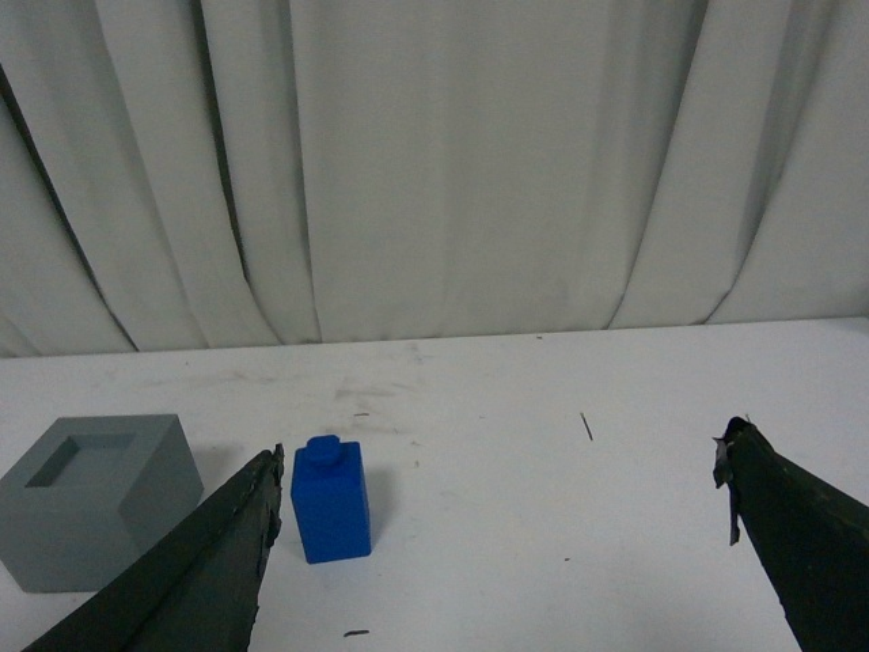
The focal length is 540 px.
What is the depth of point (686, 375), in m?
0.56
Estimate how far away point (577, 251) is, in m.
0.57
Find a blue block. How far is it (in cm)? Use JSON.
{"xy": [327, 489], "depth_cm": 34.1}
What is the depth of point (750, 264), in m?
0.59
